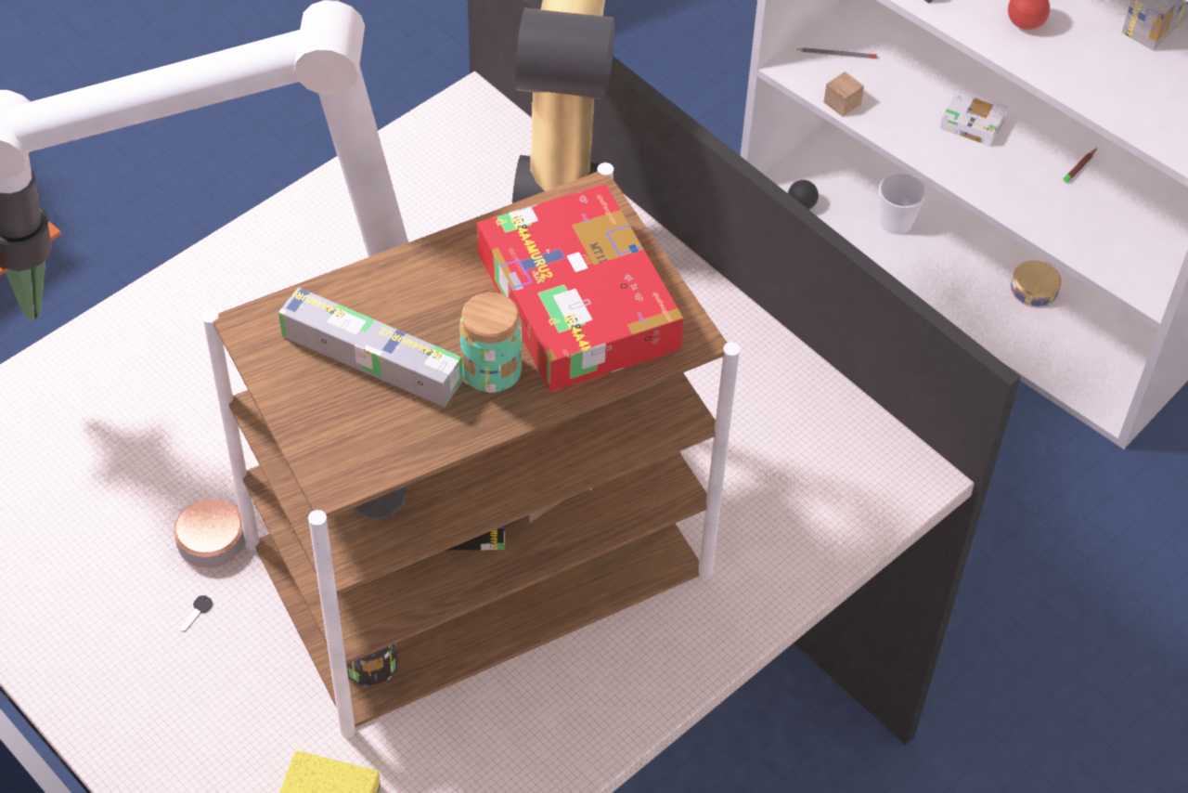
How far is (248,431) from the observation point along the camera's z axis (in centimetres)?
245.3

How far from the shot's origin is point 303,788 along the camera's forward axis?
98.06 inches

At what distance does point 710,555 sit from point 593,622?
0.538ft

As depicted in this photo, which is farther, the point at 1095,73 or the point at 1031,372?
the point at 1031,372

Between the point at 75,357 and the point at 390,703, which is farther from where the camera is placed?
the point at 75,357

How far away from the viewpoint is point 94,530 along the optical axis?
273.1 centimetres

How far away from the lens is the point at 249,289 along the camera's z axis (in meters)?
2.968

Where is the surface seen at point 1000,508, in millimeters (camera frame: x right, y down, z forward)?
(673, 185, 3626)

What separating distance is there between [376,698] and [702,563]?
42.9 cm

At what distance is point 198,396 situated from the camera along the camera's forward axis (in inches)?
112.56

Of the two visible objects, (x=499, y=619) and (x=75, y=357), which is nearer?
(x=499, y=619)

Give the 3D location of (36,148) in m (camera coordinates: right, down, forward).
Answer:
(-0.622, -0.277, 2.447)

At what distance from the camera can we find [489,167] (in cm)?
311.1

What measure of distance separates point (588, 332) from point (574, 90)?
1.934ft

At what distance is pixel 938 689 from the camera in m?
3.420

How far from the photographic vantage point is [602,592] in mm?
2684

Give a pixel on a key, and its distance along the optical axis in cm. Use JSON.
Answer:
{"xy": [199, 608], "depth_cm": 266.4}

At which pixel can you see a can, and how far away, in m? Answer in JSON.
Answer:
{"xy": [209, 533], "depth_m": 2.691}

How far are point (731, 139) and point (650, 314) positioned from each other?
185.7 cm
